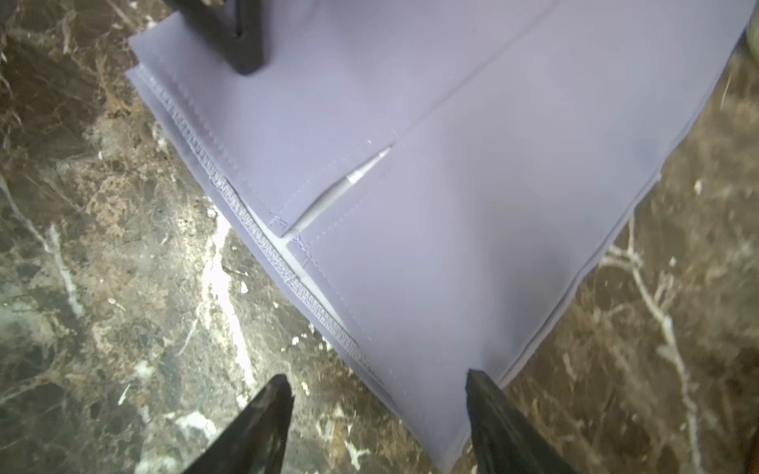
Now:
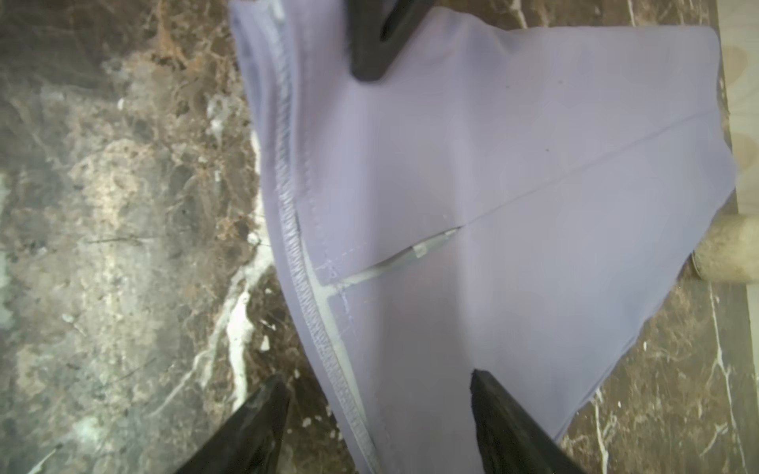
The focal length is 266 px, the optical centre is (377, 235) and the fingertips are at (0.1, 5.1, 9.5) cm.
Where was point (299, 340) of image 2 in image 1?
[270, 279]
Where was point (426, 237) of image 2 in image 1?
[358, 164]
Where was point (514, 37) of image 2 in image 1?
out of view
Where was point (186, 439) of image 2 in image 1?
[207, 366]
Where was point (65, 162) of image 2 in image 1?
[82, 205]
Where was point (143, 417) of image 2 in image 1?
[174, 356]
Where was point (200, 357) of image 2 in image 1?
[199, 307]
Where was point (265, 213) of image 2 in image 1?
[211, 197]
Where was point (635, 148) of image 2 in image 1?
out of view
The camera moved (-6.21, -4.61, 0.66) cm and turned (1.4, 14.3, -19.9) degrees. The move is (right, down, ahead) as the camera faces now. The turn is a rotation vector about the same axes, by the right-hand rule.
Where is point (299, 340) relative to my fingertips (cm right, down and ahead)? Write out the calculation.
In image 1: (270, 279)
Lens distortion: small
Corrected for the turn = (270, 279) rotated by (-1.4, -14.3, 19.9) degrees = (171, 235)
Disparity in x = 171 - 299 = -128 px
Pixels from centre = 171 - 377 = -206 px
Depth = (focal length × move right - pixels from centre × move ahead) / disparity = (266 × (-6.21) - (-206) × 0.66) / (-128) = (-1651.86 - (-135.96)) / (-128) = -1515.9 / (-128) = 11.8 cm
Right of the camera ≈ -3.4 cm
Down from the camera ≈ 4.3 cm
Offset = (right, down, depth) - fingertips = (-3.4, 4.3, 11.8) - (0.1, 5.1, 9.5) = (-3.5, -0.8, 2.3) cm
Between the fingers? no
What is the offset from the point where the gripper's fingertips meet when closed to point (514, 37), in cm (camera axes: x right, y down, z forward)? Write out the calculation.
In image 1: out of view, so can't triangulate
Depth ≈ 17.8 cm
Right of the camera ≈ 9.2 cm
Down from the camera ≈ -12.4 cm
Offset = (right, down, depth) - fingertips = (9.2, -12.4, 17.8) - (0.1, 5.1, 9.5) = (9.1, -17.5, 8.3) cm
Between the fingers? no
